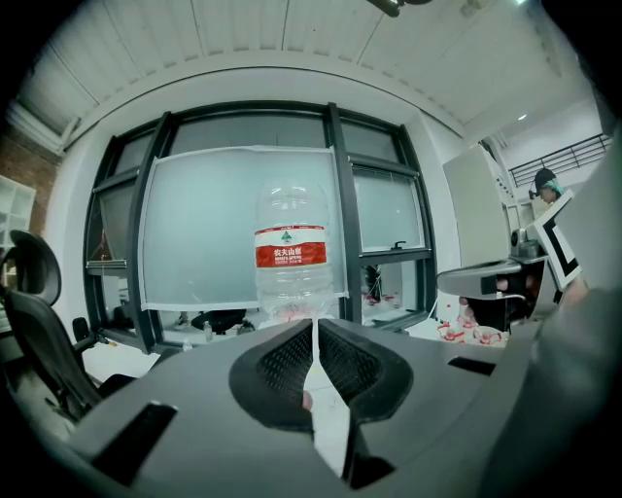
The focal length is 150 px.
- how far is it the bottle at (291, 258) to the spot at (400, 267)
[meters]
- 1.69 meters
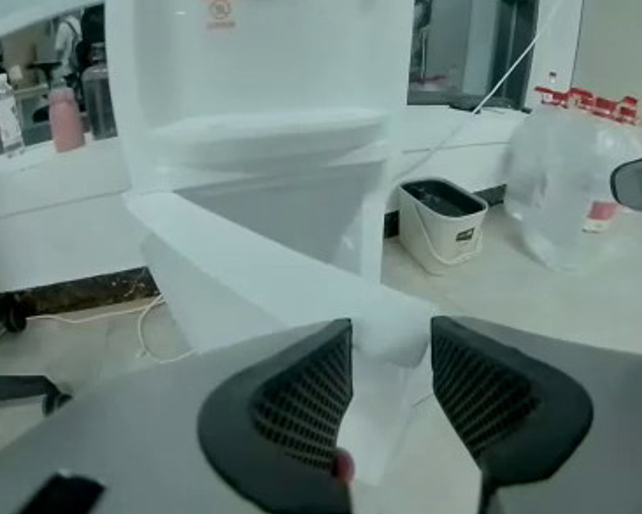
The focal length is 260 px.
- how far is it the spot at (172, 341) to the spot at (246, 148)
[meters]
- 0.51 meters
